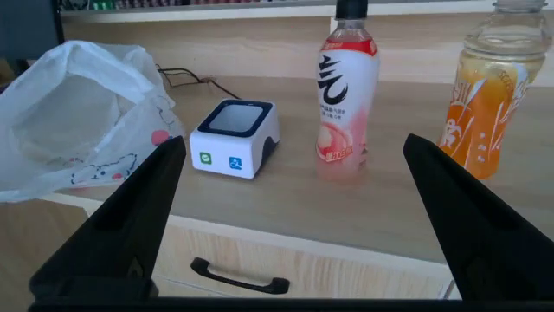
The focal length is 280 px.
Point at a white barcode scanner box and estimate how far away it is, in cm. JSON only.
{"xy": [235, 138], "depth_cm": 36.1}
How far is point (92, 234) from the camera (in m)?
0.07
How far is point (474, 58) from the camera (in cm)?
28.0
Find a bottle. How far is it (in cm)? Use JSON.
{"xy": [506, 44], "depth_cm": 26.3}
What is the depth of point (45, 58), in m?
0.49
